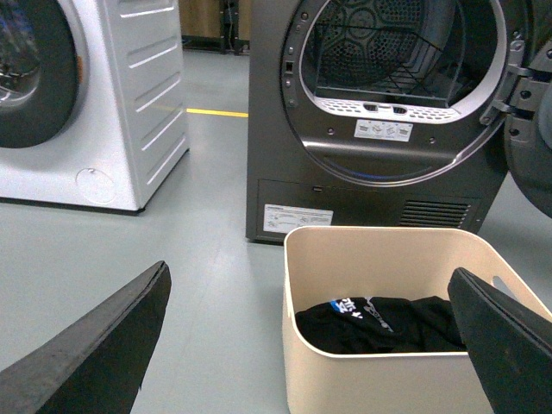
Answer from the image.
Q: Give me the depth of the point at (278, 172). Measure in inches. Reply in plain English.
A: That's 31.9 inches.
Q: which is deeper the point at (169, 155) or the point at (380, 329)
Reply in plain English.
A: The point at (169, 155), it's more distant.
Q: Which is more close to camera, the point at (176, 156) or the point at (226, 344)? Reply in plain English.
A: I'd say the point at (226, 344).
Q: Is the point at (190, 262) nearer to the point the photo was taken from than the point at (172, 134)?
A: yes
Q: So how far is the point at (176, 156) from the point at (190, 262)? Measure in inches. Reply in plain English.
A: 22.2 inches or so.
